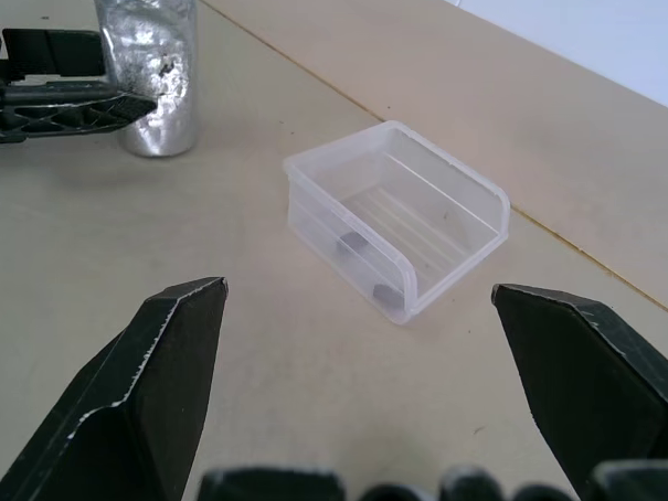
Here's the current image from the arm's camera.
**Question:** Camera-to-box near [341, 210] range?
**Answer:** 23.0 cm from the camera.

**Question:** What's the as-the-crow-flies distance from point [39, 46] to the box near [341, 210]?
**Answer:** It comes to 20.3 cm.

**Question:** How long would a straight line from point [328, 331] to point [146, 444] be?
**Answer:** They're about 17.0 cm apart.

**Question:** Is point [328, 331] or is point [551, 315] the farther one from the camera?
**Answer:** I think point [328, 331].

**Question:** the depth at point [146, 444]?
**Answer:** Close to 6.0 cm.

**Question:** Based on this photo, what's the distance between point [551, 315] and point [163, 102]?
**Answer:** I get 24.7 cm.

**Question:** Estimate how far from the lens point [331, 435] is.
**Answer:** 19.1 cm from the camera.

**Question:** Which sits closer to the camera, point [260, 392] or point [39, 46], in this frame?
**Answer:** The nearer one is point [260, 392].

